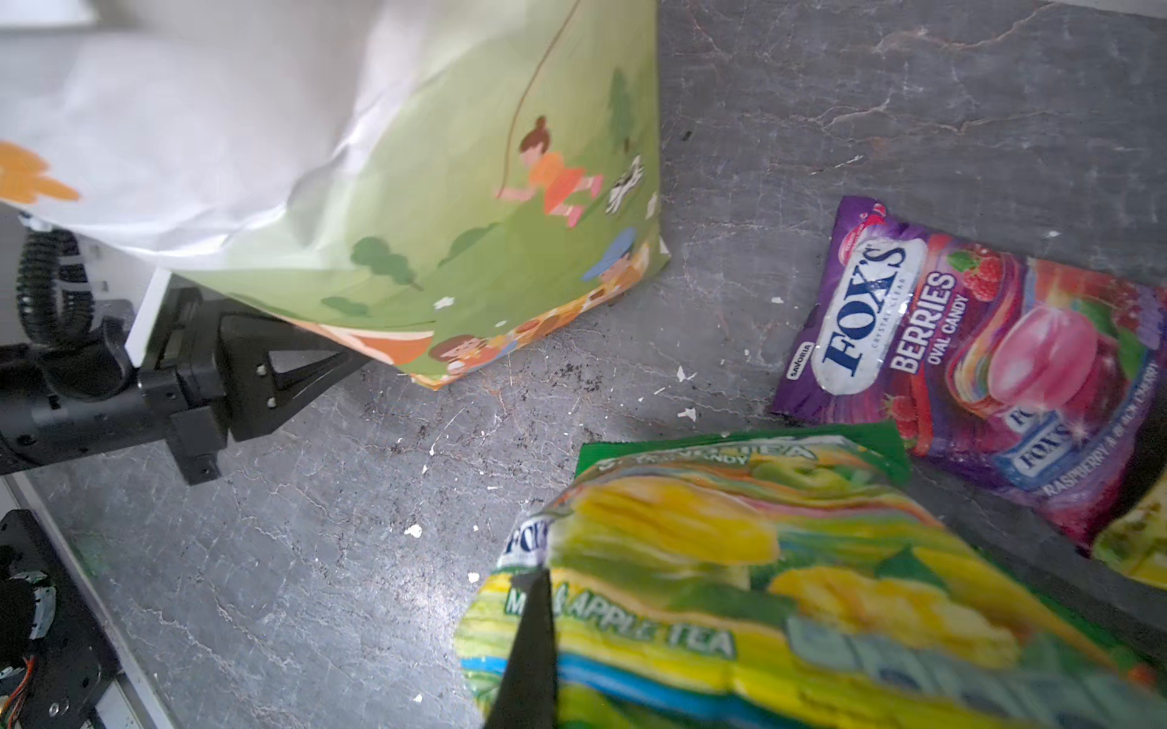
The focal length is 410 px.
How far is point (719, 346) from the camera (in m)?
0.264
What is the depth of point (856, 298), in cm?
23.2
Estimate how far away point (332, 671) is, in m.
0.268
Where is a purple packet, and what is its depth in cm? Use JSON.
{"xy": [985, 353], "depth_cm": 20.3}
